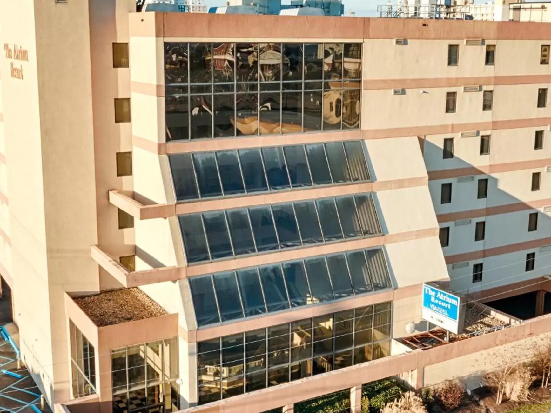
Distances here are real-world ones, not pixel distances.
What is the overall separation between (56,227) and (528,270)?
95.4 ft

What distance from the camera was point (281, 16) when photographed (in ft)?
105

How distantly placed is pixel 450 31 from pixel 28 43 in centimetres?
2183

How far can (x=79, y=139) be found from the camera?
3253 cm

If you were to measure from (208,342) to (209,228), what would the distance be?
4.97 meters

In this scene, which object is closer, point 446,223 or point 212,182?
point 212,182

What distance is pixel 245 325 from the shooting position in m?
30.3

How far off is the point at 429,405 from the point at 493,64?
19.4m

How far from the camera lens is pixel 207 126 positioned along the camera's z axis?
31.8 meters

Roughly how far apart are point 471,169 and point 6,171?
26807mm

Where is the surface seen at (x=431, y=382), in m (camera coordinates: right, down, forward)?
(7.63, 8.60, 34.22)

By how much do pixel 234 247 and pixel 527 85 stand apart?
21705 millimetres

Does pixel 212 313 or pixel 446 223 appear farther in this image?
pixel 446 223

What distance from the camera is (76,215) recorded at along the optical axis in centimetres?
3339

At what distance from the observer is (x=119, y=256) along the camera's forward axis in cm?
3501

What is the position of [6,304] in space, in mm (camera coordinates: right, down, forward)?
(-18217, 6609, 47738)

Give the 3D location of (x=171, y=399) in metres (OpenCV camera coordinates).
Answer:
(-4.69, 8.67, 31.77)

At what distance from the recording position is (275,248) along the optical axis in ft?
105

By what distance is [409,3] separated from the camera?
42831 millimetres

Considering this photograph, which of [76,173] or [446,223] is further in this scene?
[446,223]

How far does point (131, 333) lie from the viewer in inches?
1176
